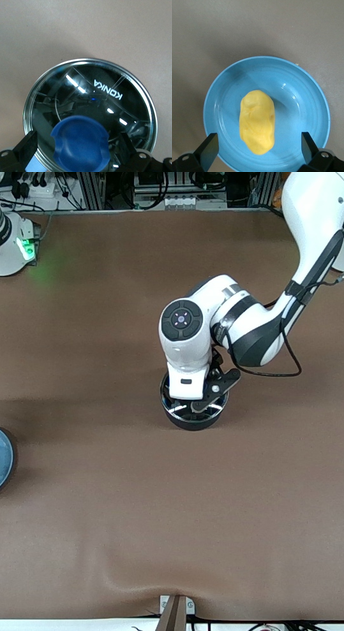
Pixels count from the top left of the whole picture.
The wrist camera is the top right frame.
How far ahead, along the approach direction, is the plate at x=305, y=102 from the gripper fingers?
Answer:
0.057 m
fingers to the potato at x=256, y=122 how far
Answer:
0.024 m
Lateral offset direction of the plate at x=305, y=102 relative to the TCP: left or right?
Answer:
right
camera image wise should i go up or down to be aiming at the plate at x=305, y=102
Answer:
up
